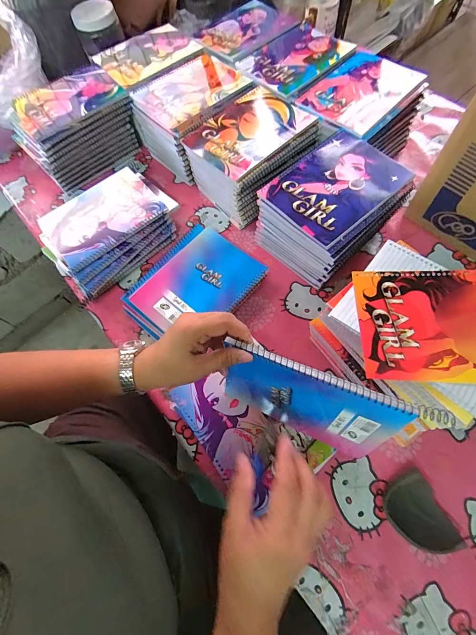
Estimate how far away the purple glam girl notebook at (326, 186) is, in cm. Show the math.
Opposite edges: (294, 232), (378, 150)
Actual size: about 18.1 cm
Apparent size = sqrt((378 - 294)^2 + (232 - 150)^2) = 117 px
Focal length: about 300 px
Depth = focal length * actual size / apparent size = 300 * 18.1 / 117 = 46.4 cm
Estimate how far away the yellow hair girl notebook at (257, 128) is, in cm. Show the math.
Opposite edges: (182, 143), (316, 118)
Actual size: about 24.3 cm
Apparent size = sqrt((316 - 182)^2 + (143 - 118)^2) = 136 px
Depth = focal length * actual size / apparent size = 300 * 24.3 / 136 = 53.6 cm
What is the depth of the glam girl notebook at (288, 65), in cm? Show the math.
Opposite edges: (235, 64), (355, 45)
Actual size: about 24.3 cm
Apparent size = sqrt((355 - 235)^2 + (64 - 45)^2) = 121 px
Depth = focal length * actual size / apparent size = 300 * 24.3 / 121 = 60.2 cm
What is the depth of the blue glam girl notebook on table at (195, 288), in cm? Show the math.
Opposite edges: (147, 333), (236, 246)
Actual size: about 21.7 cm
Apparent size = sqrt((236 - 147)^2 + (333 - 246)^2) = 124 px
Depth = focal length * actual size / apparent size = 300 * 21.7 / 124 = 52.5 cm
